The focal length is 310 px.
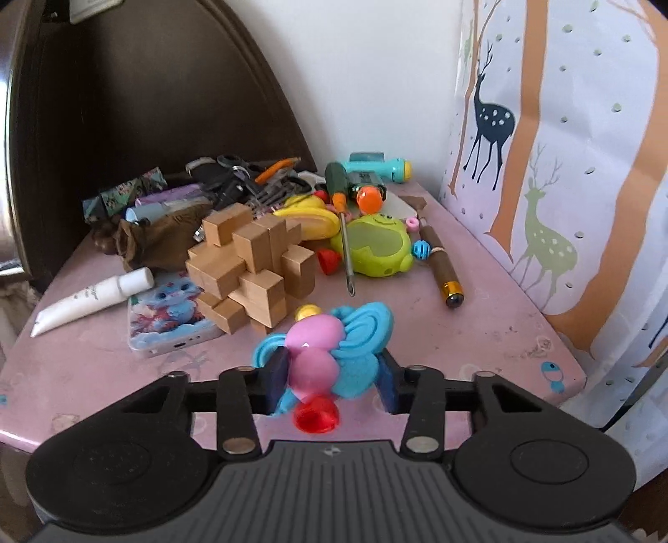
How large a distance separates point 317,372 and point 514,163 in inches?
9.47

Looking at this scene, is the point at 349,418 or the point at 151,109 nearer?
the point at 349,418

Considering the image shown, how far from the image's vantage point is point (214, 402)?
8.6 centimetres

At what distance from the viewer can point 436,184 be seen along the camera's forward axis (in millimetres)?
476

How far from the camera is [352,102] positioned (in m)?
0.39

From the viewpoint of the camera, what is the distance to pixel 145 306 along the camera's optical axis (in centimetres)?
20.4

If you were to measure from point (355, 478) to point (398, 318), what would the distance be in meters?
0.17

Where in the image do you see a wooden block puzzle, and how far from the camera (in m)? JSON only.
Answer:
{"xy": [251, 267], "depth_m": 0.175}

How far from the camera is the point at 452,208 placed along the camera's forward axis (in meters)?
0.36

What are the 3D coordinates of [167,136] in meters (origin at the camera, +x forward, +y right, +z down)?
(0.341, -0.214, -0.187)

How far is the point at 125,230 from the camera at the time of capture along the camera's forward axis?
0.21 metres

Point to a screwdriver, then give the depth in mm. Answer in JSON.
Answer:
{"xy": [342, 217], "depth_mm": 252}

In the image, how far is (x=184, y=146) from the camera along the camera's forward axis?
355mm

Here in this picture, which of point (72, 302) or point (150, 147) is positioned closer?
point (72, 302)

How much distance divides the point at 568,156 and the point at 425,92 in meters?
0.28

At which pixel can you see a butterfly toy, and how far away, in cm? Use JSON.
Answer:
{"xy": [324, 355], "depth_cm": 12.7}

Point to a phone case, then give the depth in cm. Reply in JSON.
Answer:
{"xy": [171, 318], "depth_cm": 19.7}

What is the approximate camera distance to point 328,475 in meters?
0.05

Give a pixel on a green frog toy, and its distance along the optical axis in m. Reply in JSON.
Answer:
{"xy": [378, 247], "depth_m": 0.244}

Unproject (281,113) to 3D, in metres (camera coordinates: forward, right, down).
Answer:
(0.358, -0.064, -0.211)

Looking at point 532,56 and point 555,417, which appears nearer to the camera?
point 555,417

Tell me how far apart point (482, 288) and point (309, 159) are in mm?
282

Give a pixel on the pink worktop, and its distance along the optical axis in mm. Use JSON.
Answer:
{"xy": [480, 334], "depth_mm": 203}
